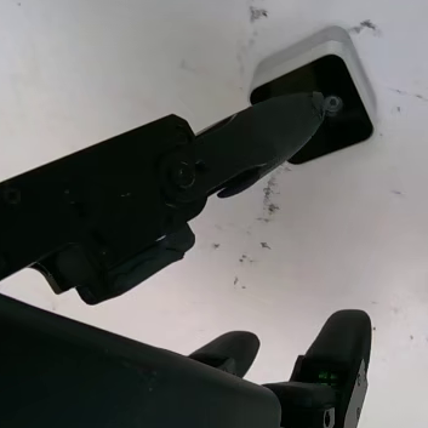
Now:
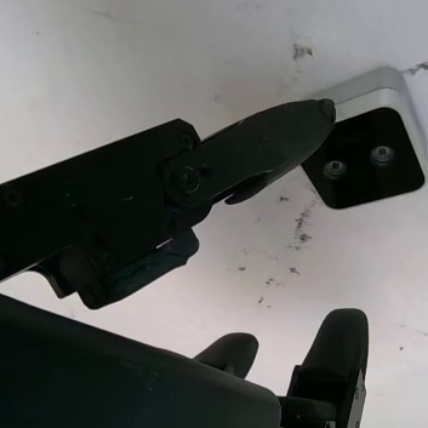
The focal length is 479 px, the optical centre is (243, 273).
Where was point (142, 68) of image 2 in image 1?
[115, 37]
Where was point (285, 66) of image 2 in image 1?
[243, 29]
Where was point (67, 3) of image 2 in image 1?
out of view
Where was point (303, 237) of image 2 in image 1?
[271, 207]
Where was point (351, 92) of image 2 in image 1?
[301, 49]
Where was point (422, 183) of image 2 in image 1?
[371, 133]
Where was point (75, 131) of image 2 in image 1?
[55, 104]
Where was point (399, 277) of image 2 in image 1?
[365, 247]
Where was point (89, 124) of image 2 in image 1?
[67, 96]
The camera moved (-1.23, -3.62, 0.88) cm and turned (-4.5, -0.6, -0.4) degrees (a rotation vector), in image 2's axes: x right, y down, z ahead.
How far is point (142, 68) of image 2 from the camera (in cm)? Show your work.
In image 1: (115, 37)
Lens distortion: small
Without the rotation = (115, 37) rotated by (4.5, 0.6, 0.4) degrees = (117, -12)
Shift in y = -12 − 68 = -80 px
Pixels from centre = -12 − 273 = -285 px
Depth = (focal length × move down − pixels from centre × move ahead) ÷ shift = (479 × (-3.62) − (-285) × 0.88) ÷ (-80) = (-1733.98 − (-250.8)) ÷ (-80) = -1483.18 ÷ (-80) = 18.5 cm
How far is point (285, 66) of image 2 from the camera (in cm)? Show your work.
In image 1: (243, 29)
Lens distortion: small
Without the rotation = (243, 29) rotated by (4.5, 0.6, 0.4) degrees = (250, -20)
Shift in y = -20 − 66 = -86 px
Pixels from centre = -20 − 273 = -293 px
Depth = (focal length × move down − pixels from centre × move ahead) ÷ shift = (479 × (-3.62) − (-293) × 0.88) ÷ (-86) = (-1733.98 − (-257.84)) ÷ (-86) = -1476.14 ÷ (-86) = 17.2 cm
